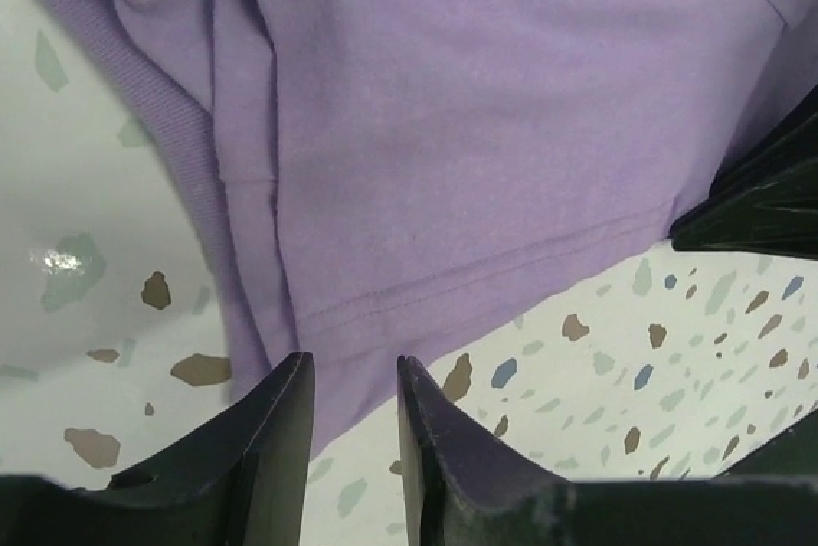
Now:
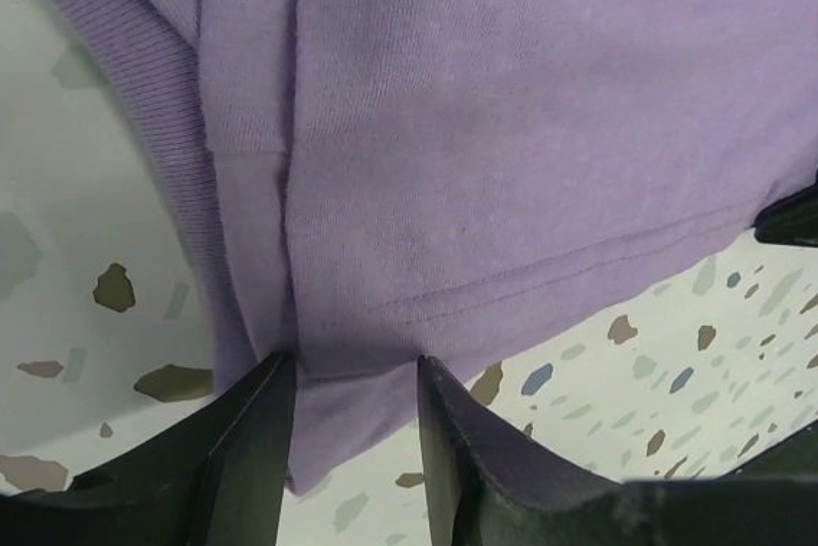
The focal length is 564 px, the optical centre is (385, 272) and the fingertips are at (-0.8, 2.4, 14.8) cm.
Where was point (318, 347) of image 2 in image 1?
[310, 332]
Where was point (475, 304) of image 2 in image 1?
[430, 295]
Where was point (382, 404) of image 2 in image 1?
[365, 383]
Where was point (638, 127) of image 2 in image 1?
[544, 154]
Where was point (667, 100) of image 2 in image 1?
[563, 131]
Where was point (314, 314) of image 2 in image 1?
[306, 308]
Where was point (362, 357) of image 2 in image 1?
[347, 343]
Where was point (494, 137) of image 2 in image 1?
[427, 165]
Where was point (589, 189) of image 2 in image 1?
[512, 202]
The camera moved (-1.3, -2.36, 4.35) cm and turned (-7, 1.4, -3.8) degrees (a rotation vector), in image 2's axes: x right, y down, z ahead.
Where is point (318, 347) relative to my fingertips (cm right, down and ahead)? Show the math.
Match in image 1: (310, 332)
Lens distortion: small
With the camera's turn undone = (310, 332) rotated by (7, -1.4, 3.8) degrees = (295, 257)
Parallax in y = 257 − 347 = -90 px
Pixels from centre = 257 − 272 = -15 px
Depth = (focal length × move down − pixels from centre × move ahead) ÷ parallax = (564 × (-2.36) − (-15) × 4.35) ÷ (-90) = (-1331.04 − (-65.25)) ÷ (-90) = -1265.79 ÷ (-90) = 14.1 cm
Right of the camera = (x − centre x) × depth ÷ focal length = (318 − 385) × 14.1 ÷ 564 = -1.7 cm
Down from the camera = (y − centre y) × depth ÷ focal length = (347 − 272) × 14.1 ÷ 564 = 1.9 cm
From the fingertips = (right, down, depth) − fingertips = (-1.7, 1.9, 14.1) − (-0.8, 2.4, 14.8) = (-0.9, -0.5, -0.7) cm
Would closing now pinch that exact spot? yes
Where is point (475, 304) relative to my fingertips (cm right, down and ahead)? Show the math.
Match in image 1: (430, 295)
Lens distortion: small
With the camera's turn undone = (430, 295) rotated by (7, -1.4, 3.8) degrees = (417, 229)
Parallax in y = 229 − 304 = -75 px
Pixels from centre = 229 − 272 = -43 px
Depth = (focal length × move down − pixels from centre × move ahead) ÷ parallax = (564 × (-2.36) − (-43) × 4.35) ÷ (-75) = (-1331.04 − (-187.05)) ÷ (-75) = -1143.99 ÷ (-75) = 15.3 cm
Right of the camera = (x − centre x) × depth ÷ focal length = (475 − 385) × 15.3 ÷ 564 = 2.4 cm
Down from the camera = (y − centre y) × depth ÷ focal length = (304 − 272) × 15.3 ÷ 564 = 0.9 cm
From the fingertips = (right, down, depth) − fingertips = (2.4, 0.9, 15.3) − (-0.8, 2.4, 14.8) = (3.2, -1.5, 0.5) cm
Would closing now pinch that exact spot? maybe
